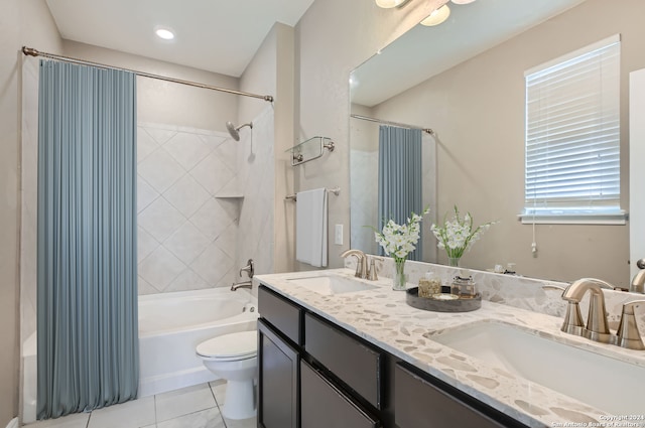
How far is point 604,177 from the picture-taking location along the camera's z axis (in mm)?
890

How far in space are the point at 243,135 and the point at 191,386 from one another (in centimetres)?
227

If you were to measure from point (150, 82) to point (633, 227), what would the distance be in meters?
3.63

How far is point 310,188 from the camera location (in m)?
2.38

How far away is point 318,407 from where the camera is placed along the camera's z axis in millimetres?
1051

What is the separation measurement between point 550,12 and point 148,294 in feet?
11.3

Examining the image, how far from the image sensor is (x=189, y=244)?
10.9 feet

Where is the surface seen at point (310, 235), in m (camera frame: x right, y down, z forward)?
(-0.08, 0.15, 2.23)

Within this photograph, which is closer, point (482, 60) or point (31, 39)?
point (482, 60)

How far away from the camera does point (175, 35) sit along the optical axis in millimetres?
2742

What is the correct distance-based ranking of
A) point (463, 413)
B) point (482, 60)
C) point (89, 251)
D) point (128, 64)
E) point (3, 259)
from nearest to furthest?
point (463, 413)
point (482, 60)
point (3, 259)
point (89, 251)
point (128, 64)

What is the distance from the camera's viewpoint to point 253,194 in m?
3.04

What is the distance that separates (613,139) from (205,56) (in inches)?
127

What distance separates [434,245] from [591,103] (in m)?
0.72

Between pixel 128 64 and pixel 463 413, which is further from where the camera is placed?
pixel 128 64

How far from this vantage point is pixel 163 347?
2293mm

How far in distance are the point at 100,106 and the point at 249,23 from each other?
4.17 feet

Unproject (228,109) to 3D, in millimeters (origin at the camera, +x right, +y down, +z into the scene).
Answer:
(-1029, -1144, 3551)

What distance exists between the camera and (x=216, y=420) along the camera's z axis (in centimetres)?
191

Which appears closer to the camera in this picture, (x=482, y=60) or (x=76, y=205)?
(x=482, y=60)

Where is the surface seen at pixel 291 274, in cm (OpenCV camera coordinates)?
(-17, 33, 179)

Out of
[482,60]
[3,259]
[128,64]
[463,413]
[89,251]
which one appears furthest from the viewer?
[128,64]

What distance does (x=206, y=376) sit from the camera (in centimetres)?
237
